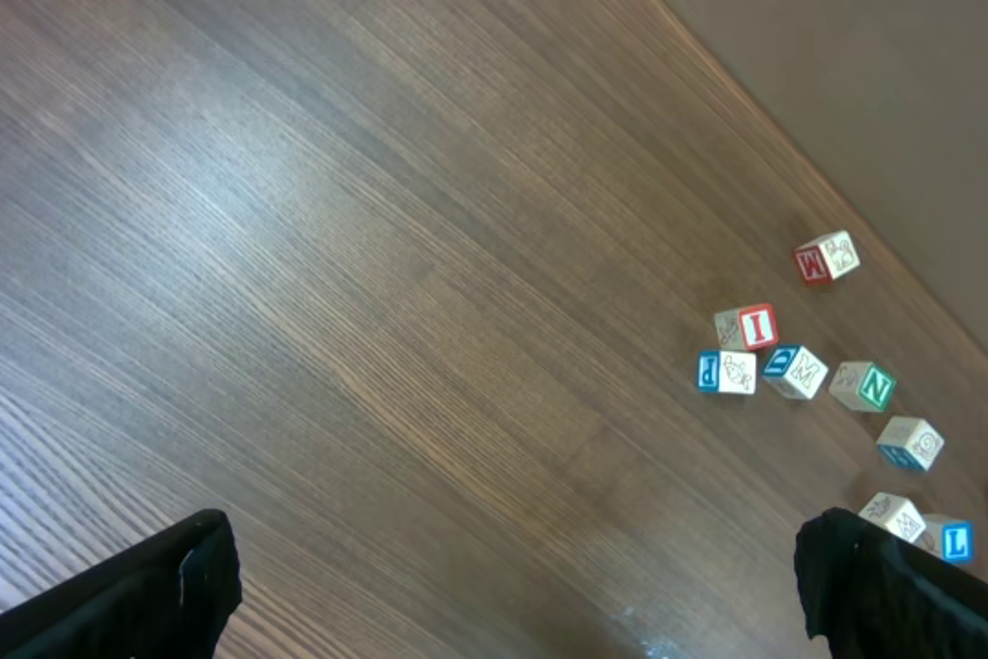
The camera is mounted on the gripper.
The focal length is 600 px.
### Estimate how far the top cube @ (826, 257) sits to the left or right of the gripper tips. Answer in m. Return JSON. Positive means right.
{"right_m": 0.230}

### How far do the arm's fingertips sit from the green-faced cube @ (862, 385)? Answer in m. Return JSON.
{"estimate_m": 0.449}

### how far is the top cube @ (826, 257) in front of gripper along the direction its pointing
Answer in m. Return JSON.
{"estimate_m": 0.368}

